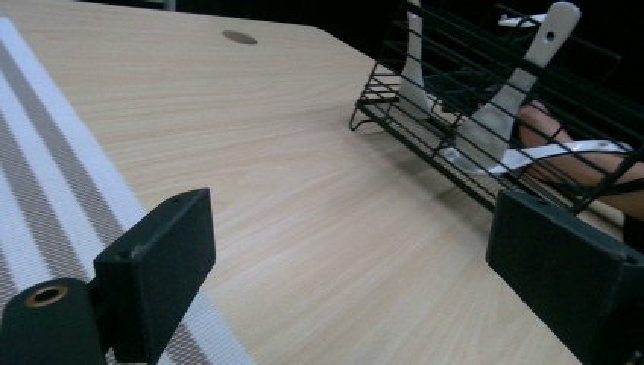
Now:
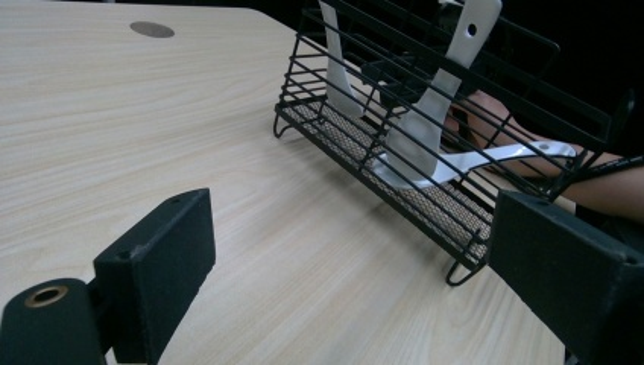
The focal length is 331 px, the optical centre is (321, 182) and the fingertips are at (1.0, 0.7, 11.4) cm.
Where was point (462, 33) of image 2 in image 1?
[540, 39]
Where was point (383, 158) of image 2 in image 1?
[455, 148]
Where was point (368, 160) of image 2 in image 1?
[441, 149]
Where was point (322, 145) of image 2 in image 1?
[399, 135]
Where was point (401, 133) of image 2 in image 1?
[477, 123]
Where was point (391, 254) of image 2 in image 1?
[458, 231]
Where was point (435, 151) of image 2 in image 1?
[507, 139]
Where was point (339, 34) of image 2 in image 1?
[423, 41]
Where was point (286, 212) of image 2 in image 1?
[368, 187]
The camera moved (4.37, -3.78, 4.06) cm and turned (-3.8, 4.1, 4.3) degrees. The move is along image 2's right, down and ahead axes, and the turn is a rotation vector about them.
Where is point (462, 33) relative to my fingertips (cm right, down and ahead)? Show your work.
In image 1: (540, 39)
Lens distortion: small
With the camera's turn undone = (540, 39) rotated by (3.8, -4.1, -4.3) degrees = (502, 4)
Parallax in x = 502 − 462 = 40 px
Pixels from centre = 502 − 321 = 181 px
Depth = (focal length × move right − pixels from centre × move ahead) ÷ parallax = (331 × 4.37 − 181 × 4.06) ÷ 40 = (1446.47 − 734.86) ÷ 40 = 711.61 ÷ 40 = 17.8 cm
Right of the camera = (x − centre x) × depth ÷ focal length = (462 − 321) × 17.8 ÷ 331 = 7.6 cm
Down from the camera = (y − centre y) × depth ÷ focal length = (33 − 182) × 17.8 ÷ 331 = -8.0 cm
From the fingertips = (right, down, depth) − fingertips = (7.6, -8.0, 17.8) − (1.0, 0.7, 11.4) = (6.6, -8.7, 6.4) cm
Is that point where the fingertips would close? no
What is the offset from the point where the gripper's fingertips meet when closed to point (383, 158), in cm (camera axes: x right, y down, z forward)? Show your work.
In image 1: (455, 148)
Lens distortion: small
With the camera's turn undone = (455, 148) rotated by (3.8, -4.1, -4.3) degrees = (426, 118)
Parallax in x = 426 − 383 = 43 px
Pixels from centre = 426 − 321 = 105 px
Depth = (focal length × move right − pixels from centre × move ahead) ÷ parallax = (331 × 4.37 − 105 × 4.06) ÷ 43 = (1446.47 − 426.3) ÷ 43 = 1020.17 ÷ 43 = 23.7 cm
Right of the camera = (x − centre x) × depth ÷ focal length = (383 − 321) × 23.7 ÷ 331 = 4.4 cm
Down from the camera = (y − centre y) × depth ÷ focal length = (158 − 182) × 23.7 ÷ 331 = -1.7 cm
From the fingertips = (right, down, depth) − fingertips = (4.4, -1.7, 23.7) − (1.0, 0.7, 11.4) = (3.4, -2.4, 12.3) cm
Is that point where the fingertips would close? no
